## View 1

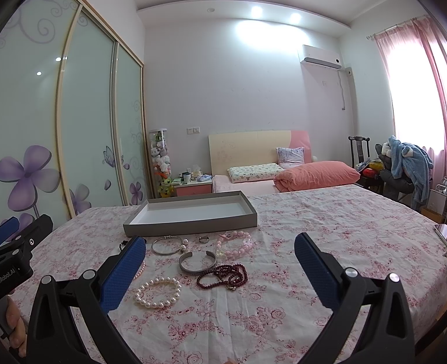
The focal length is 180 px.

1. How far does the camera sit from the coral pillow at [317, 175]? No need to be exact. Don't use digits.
One hundred twenty-seven centimetres.
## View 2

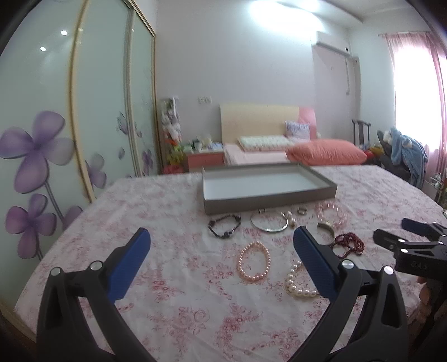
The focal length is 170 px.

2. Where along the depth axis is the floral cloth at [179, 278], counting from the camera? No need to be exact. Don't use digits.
Nineteen centimetres.
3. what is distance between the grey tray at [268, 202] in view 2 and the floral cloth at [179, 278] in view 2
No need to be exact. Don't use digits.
Twenty-three centimetres.
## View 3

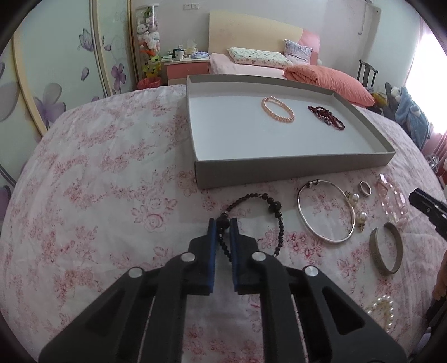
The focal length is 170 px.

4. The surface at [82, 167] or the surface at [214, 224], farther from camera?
The surface at [82, 167].
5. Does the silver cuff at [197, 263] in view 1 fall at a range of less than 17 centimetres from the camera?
Nope.
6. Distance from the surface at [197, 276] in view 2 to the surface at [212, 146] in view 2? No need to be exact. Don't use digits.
Two hundred six centimetres.
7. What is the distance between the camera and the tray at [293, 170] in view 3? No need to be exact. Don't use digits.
Fifteen centimetres.
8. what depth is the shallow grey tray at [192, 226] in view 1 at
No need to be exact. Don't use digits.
Thirty-nine centimetres.
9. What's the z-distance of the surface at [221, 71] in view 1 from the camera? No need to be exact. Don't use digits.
Two hundred eighteen centimetres.
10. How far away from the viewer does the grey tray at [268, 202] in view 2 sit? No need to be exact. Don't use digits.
Thirty-four centimetres.
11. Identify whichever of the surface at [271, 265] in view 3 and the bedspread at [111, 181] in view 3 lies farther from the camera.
The bedspread at [111, 181] in view 3.
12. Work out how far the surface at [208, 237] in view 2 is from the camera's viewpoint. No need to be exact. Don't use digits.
Twenty-seven centimetres.
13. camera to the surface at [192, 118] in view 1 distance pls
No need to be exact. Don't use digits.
Two hundred twenty-nine centimetres.
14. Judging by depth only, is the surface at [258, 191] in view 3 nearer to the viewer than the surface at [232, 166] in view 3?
Nope.
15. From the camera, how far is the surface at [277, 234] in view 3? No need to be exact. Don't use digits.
Thirteen centimetres.
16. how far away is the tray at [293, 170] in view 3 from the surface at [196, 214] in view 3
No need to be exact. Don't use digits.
Nine centimetres.
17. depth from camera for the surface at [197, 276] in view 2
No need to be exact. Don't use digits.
Twenty centimetres.
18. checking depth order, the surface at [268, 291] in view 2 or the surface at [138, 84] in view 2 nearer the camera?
The surface at [268, 291] in view 2.
